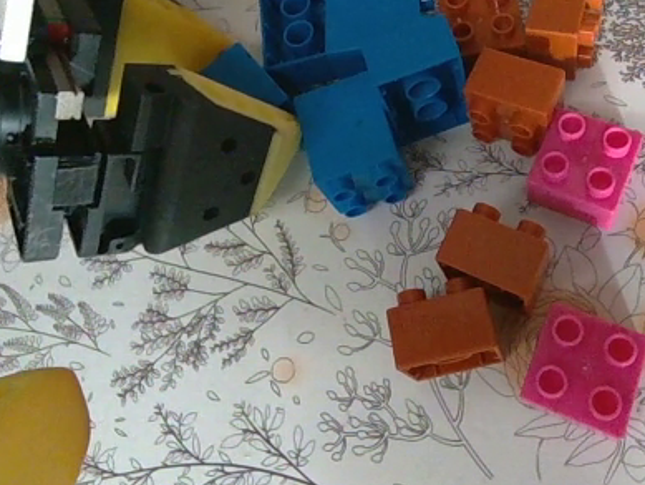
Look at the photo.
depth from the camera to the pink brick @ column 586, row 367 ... 19 cm
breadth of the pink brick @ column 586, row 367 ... 3 cm
